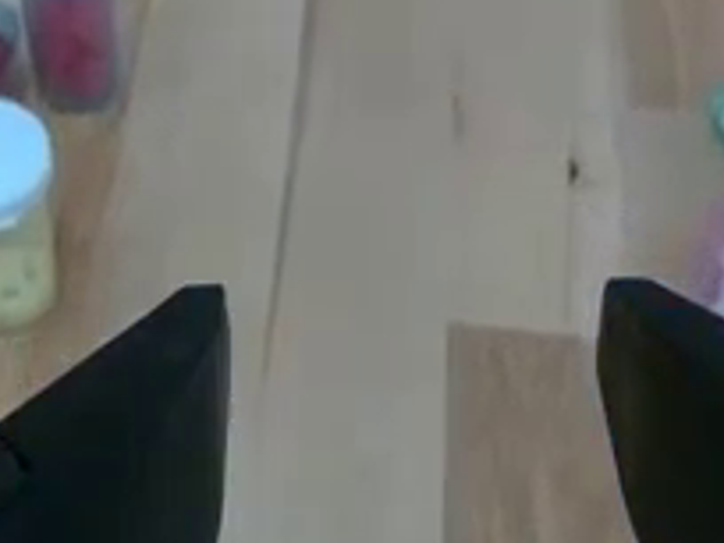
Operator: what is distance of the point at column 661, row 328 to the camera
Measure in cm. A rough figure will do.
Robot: 10
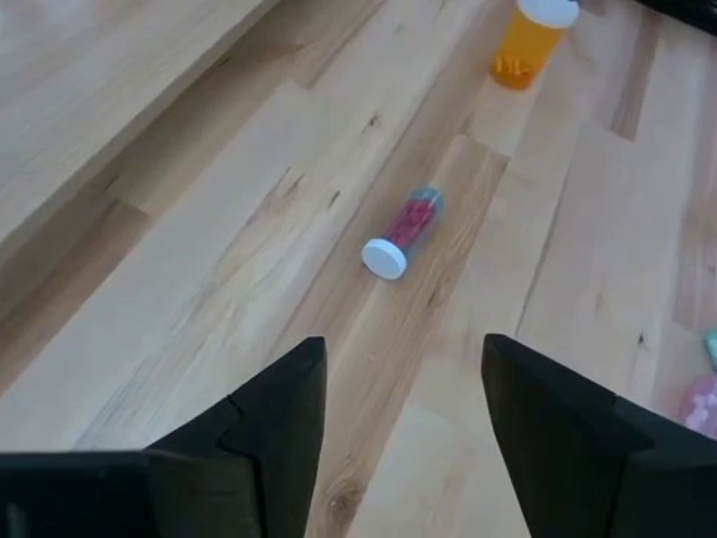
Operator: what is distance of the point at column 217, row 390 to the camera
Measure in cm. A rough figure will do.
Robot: 25
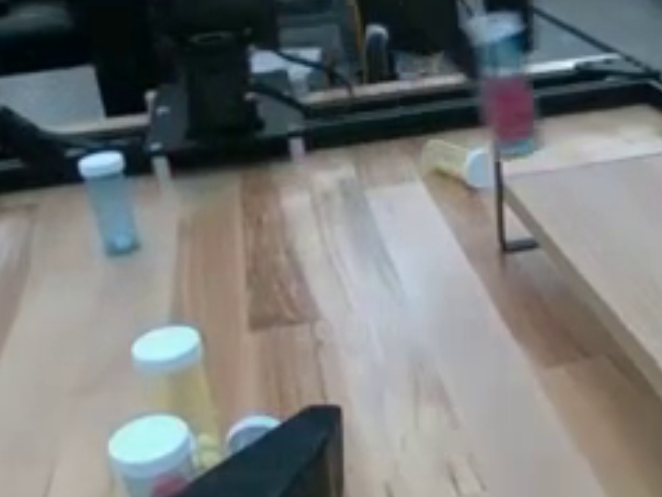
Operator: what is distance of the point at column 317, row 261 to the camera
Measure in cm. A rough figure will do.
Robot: 56
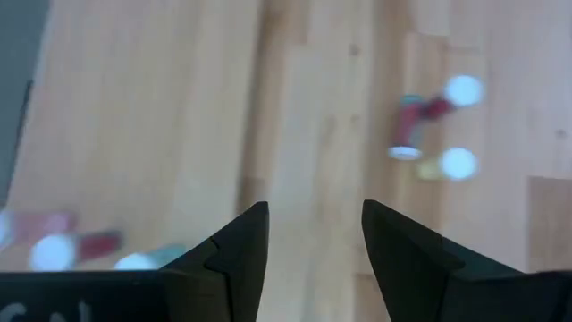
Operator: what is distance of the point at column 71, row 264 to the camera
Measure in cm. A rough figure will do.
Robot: 19
